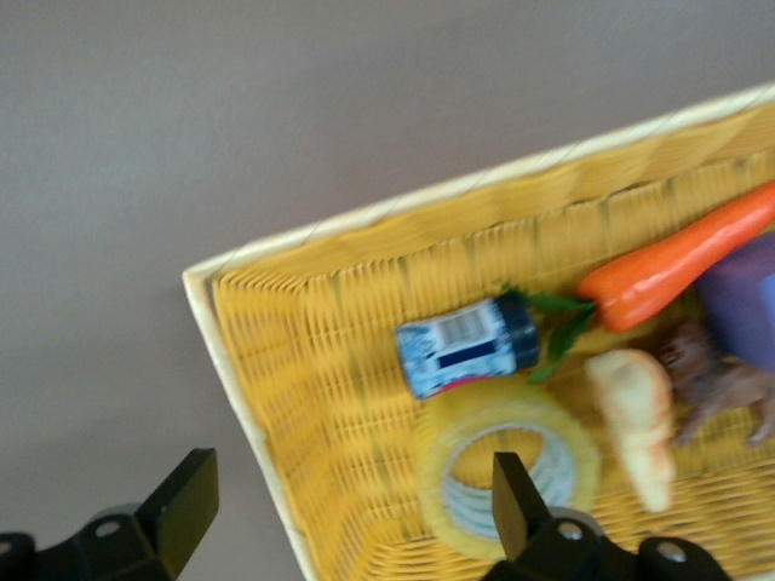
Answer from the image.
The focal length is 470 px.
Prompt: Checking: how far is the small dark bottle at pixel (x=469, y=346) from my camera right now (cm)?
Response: Roughly 26.5 cm from the viewpoint.

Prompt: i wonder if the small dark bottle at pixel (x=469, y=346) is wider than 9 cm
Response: no

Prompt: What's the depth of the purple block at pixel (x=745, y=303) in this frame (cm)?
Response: The purple block at pixel (x=745, y=303) sits about 26.3 cm away.

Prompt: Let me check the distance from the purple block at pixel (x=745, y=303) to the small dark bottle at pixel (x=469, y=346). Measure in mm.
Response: That's roughly 158 mm.

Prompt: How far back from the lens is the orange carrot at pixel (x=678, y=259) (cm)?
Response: About 26.7 cm.

